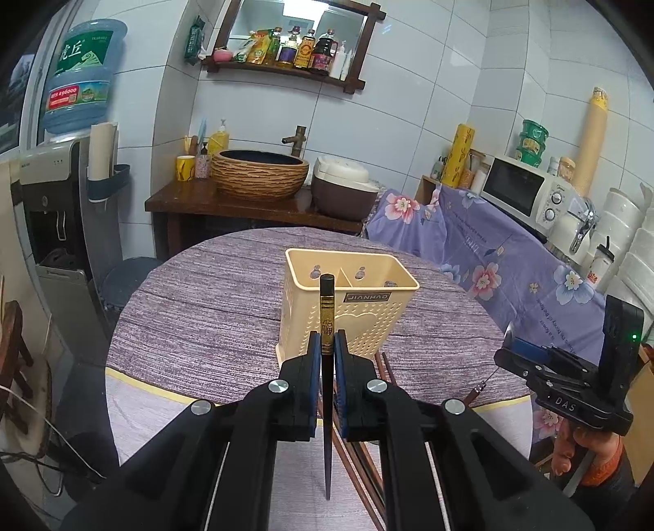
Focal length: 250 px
shallower of the microwave near (x=527, y=192) and the cream utensil holder near (x=360, y=311): cream utensil holder
the floral-covered counter near (x=511, y=261) distance to camera (meters): 0.729
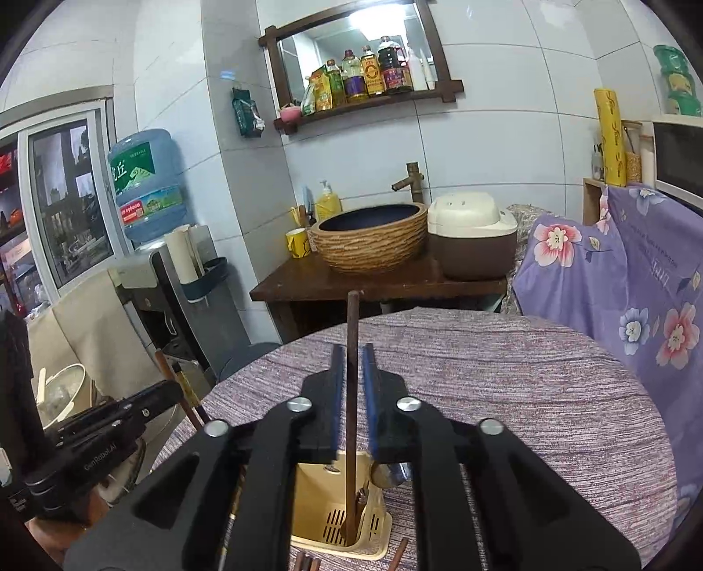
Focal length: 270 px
shallower of the purple tablecloth near (x=505, y=378) and point (x=574, y=247): purple tablecloth near (x=505, y=378)
point (x=533, y=192) distance to camera (meters): 0.858
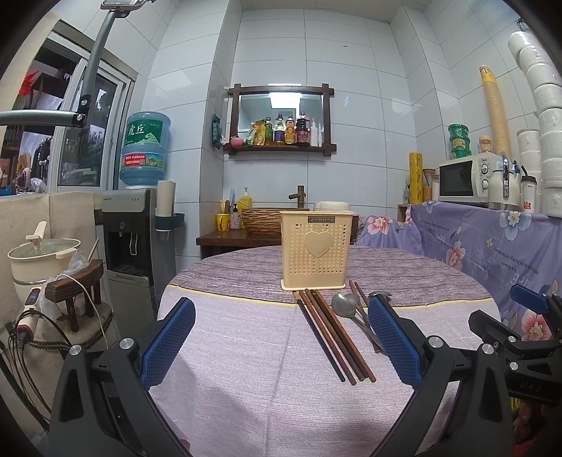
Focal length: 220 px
shallower of the dark chopsticks near (x=334, y=337) and the cream utensil holder near (x=316, y=251): dark chopsticks
the metal spoon near (x=342, y=306) distance to camera (meters): 0.319
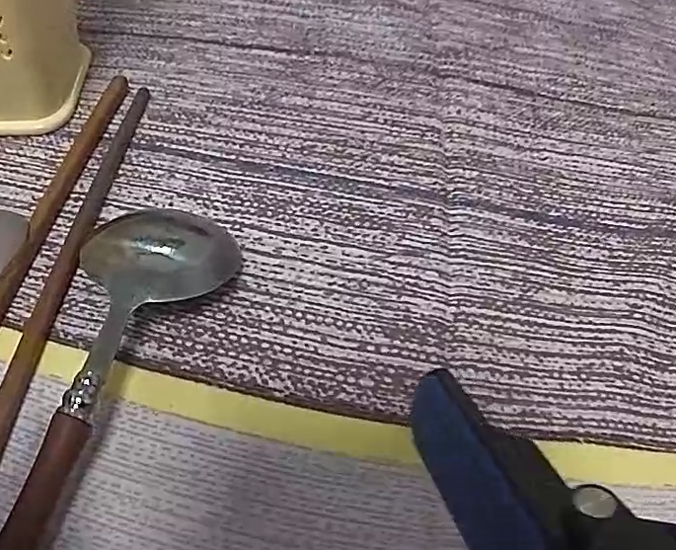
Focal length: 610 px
shallower of point (x=455, y=330) and the wooden-handled spoon near (x=35, y=510): wooden-handled spoon near (x=35, y=510)
point (x=444, y=230) distance to camera (meters): 0.202
